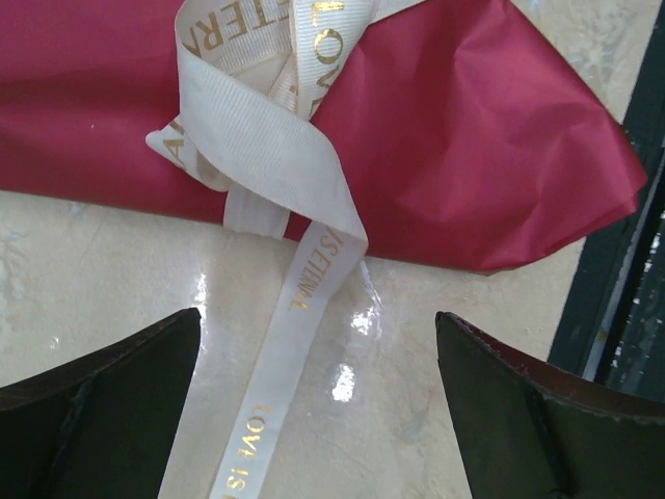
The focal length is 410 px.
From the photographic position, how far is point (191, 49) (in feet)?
0.370

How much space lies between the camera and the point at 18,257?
0.193 m

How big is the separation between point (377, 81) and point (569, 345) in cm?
19.5

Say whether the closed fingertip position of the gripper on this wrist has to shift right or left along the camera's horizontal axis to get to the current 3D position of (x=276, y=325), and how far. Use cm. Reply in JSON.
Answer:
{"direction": "left", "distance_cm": 2.5}

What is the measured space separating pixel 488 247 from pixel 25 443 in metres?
0.166

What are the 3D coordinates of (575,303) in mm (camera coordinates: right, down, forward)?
(138, 29, 234)

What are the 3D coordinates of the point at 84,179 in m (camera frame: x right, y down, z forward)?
(-0.092, -0.027, 0.146)

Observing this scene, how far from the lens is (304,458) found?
0.226 m

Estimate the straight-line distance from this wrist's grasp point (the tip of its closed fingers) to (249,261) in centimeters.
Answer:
7.2

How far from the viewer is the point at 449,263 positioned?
0.190m

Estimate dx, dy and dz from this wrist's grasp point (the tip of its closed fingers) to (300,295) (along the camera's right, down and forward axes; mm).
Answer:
(-12, -2, 64)

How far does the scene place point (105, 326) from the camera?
0.665 feet

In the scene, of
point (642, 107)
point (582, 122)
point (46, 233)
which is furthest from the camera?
point (642, 107)

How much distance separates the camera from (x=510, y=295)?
0.228 metres

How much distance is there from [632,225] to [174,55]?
249 mm

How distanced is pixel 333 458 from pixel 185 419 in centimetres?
8.4

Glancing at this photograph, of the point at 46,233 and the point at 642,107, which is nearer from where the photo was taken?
the point at 46,233

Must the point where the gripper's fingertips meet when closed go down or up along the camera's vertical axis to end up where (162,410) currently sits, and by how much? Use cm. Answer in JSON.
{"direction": "down", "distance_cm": 2.0}

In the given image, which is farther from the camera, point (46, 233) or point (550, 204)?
point (46, 233)

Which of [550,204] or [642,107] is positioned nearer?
[550,204]

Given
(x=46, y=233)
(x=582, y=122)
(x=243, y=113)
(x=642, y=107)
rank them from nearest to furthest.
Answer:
1. (x=243, y=113)
2. (x=582, y=122)
3. (x=46, y=233)
4. (x=642, y=107)

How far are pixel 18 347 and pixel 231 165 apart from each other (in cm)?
17.2

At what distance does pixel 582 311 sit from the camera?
0.235 metres

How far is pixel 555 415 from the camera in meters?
0.069

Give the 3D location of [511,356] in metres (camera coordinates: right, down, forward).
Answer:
(0.043, 0.026, 0.100)

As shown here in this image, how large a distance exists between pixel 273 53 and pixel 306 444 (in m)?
0.196

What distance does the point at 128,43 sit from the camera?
0.118 m
